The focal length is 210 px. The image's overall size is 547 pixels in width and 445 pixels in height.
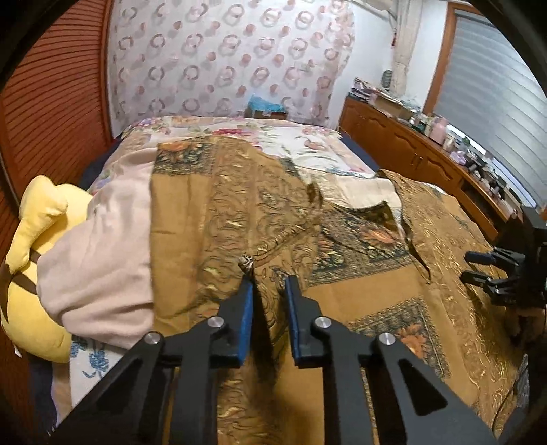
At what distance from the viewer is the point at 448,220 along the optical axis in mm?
293

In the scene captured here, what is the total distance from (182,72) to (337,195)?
1.85m

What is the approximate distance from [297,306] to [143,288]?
0.09m

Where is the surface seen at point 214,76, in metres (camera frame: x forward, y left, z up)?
(1.435, 0.485, 1.304)

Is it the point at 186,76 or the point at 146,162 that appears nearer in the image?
the point at 146,162

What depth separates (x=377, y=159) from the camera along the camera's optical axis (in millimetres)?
1625

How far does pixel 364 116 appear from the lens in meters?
1.67

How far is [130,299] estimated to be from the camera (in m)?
0.10

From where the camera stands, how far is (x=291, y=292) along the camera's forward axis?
0.10m

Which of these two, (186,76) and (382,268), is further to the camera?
(186,76)

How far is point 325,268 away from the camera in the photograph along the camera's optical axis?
0.17 m

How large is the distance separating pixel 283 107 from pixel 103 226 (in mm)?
2046

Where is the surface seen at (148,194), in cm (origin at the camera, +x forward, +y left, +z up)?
(15.2, 10.1, 2.7)

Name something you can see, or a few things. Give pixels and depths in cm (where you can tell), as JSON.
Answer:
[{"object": "yellow plush toy", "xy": [38, 246]}, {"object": "bed", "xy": [239, 128], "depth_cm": 110.2}, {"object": "pale pink blanket", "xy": [103, 257], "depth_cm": 11.3}, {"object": "wooden cabinet", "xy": [410, 154], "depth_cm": 127.2}, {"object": "slatted wooden panel", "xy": [55, 103]}, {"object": "curtain", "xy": [222, 58], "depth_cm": 133.4}]

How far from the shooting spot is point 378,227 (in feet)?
0.75

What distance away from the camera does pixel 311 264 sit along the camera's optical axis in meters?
0.17

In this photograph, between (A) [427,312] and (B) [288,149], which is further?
(B) [288,149]

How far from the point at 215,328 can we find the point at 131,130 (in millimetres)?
1230
